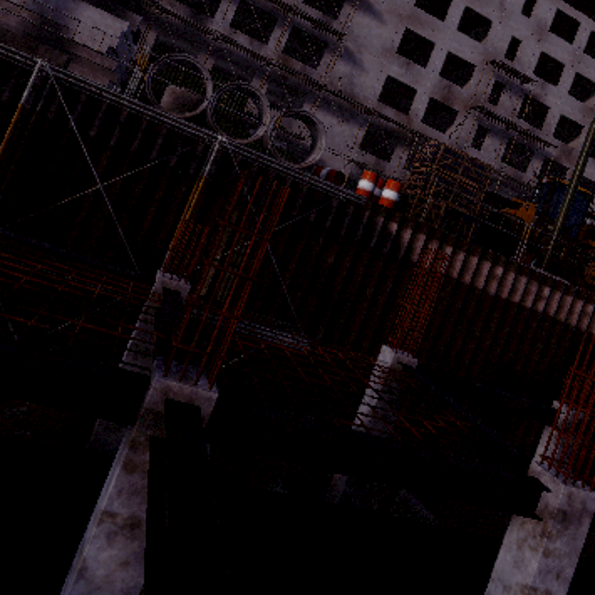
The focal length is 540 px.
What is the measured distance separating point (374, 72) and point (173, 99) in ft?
85.3

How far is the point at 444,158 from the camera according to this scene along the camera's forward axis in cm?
1650

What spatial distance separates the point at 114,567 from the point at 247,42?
118 feet

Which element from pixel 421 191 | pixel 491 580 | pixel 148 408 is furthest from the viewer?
pixel 421 191

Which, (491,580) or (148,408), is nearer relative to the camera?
(148,408)

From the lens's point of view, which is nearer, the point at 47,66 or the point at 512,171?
the point at 47,66

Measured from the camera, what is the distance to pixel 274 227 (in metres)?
5.23

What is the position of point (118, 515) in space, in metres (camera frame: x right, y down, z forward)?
(-1.58, 1.89, 5.44)

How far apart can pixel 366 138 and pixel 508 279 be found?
3326 centimetres

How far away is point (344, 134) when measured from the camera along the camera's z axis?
38.5 meters

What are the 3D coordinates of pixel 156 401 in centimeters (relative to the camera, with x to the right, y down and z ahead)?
(-126, 88, 528)

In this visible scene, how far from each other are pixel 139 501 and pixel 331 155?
35.7m

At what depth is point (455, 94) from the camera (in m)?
39.9

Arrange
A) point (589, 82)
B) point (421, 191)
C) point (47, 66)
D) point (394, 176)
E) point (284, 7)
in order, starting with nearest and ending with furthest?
point (47, 66) → point (421, 191) → point (284, 7) → point (394, 176) → point (589, 82)

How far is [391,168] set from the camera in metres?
40.0

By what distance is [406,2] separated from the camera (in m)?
37.2

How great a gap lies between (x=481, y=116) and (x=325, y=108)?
526 inches

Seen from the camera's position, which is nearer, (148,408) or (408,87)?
(148,408)

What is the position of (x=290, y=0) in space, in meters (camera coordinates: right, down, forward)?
(-0.51, -21.21, 35.33)

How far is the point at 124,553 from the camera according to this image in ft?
18.2

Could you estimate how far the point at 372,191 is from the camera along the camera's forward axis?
16189mm

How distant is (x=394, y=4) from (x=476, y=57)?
8118 mm

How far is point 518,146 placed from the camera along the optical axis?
44.9 m
